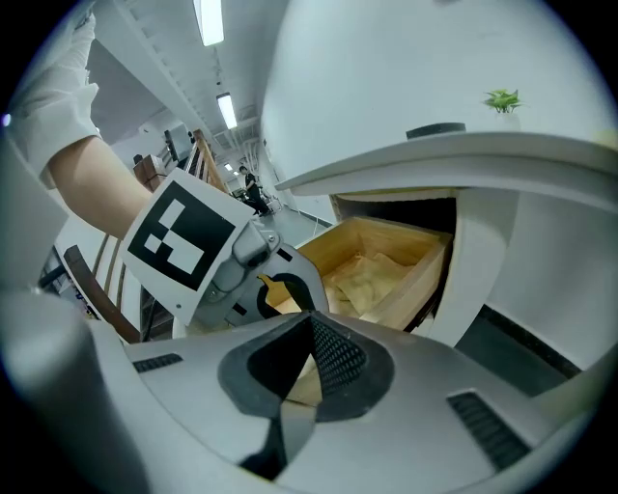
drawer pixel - x=425, y=281
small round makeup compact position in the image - small round makeup compact not found
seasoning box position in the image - no seasoning box in view
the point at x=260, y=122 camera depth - 2.8 metres
